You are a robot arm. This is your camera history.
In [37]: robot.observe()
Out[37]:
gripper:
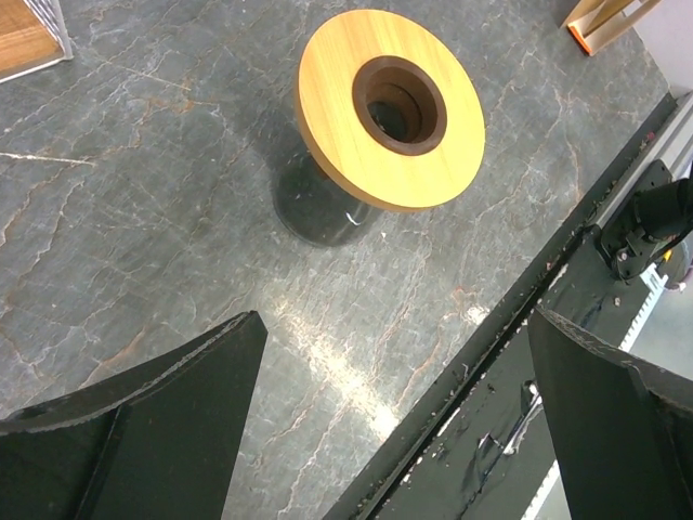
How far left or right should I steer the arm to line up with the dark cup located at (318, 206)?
Relative to the jaws, the side-to-side position of the dark cup located at (318, 206) is 6.4 cm to the left.
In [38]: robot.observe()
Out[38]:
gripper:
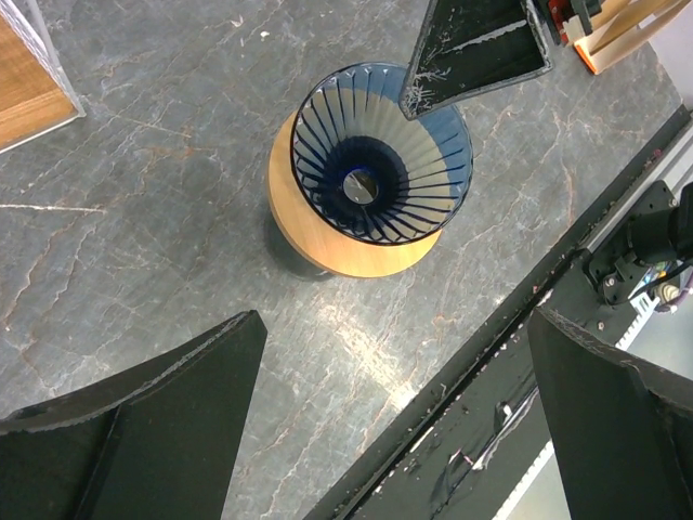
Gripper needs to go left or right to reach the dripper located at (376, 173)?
Relative to the end effector, the dripper located at (376, 173) falls on the left.
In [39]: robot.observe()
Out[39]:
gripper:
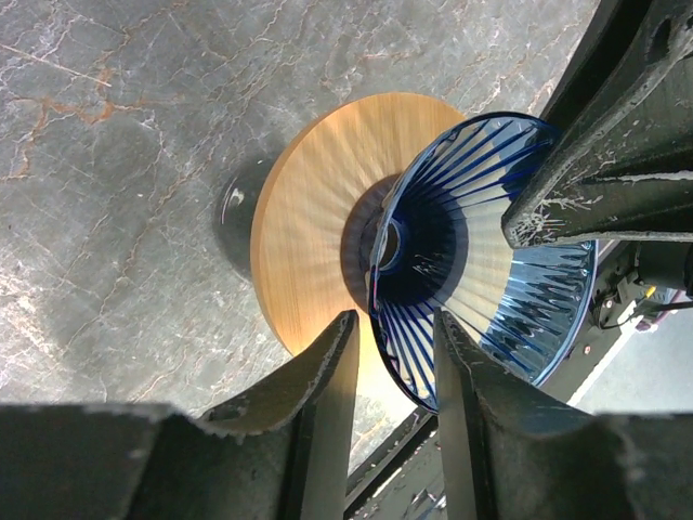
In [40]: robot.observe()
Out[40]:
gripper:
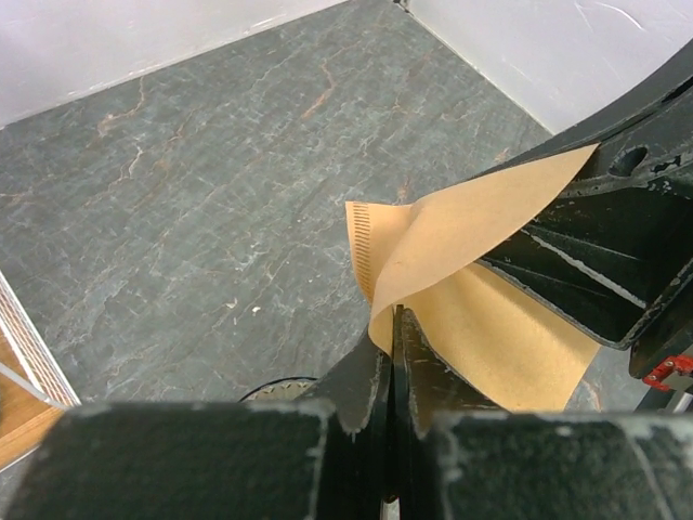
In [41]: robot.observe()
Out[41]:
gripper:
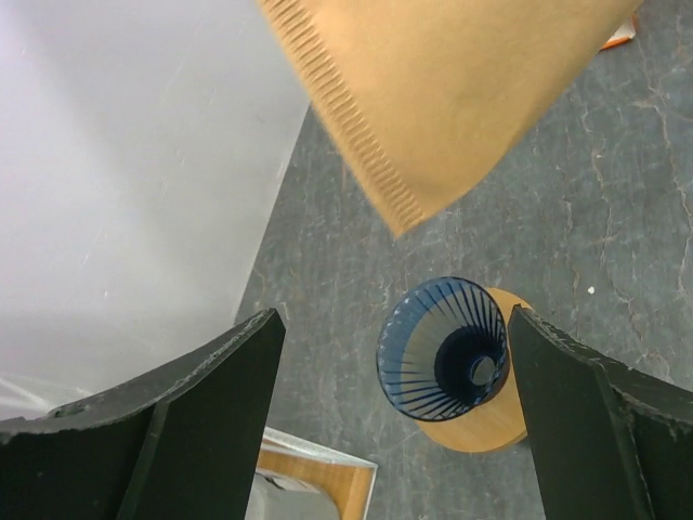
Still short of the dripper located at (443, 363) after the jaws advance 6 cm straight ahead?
yes
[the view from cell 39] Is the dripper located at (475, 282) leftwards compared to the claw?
no
